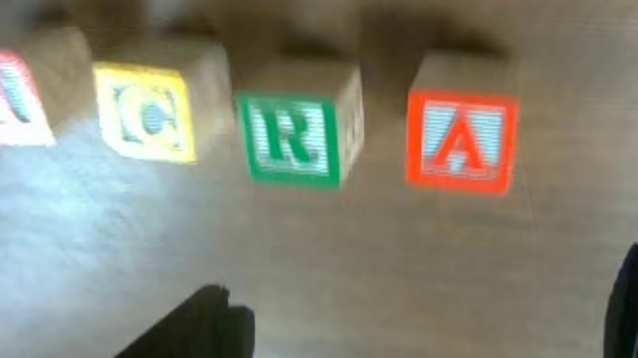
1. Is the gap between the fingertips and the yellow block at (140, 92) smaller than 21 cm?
Yes
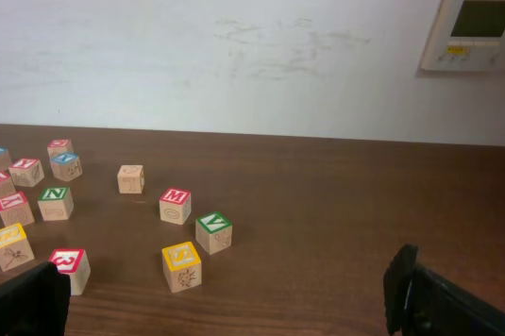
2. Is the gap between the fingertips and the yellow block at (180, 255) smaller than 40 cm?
Yes
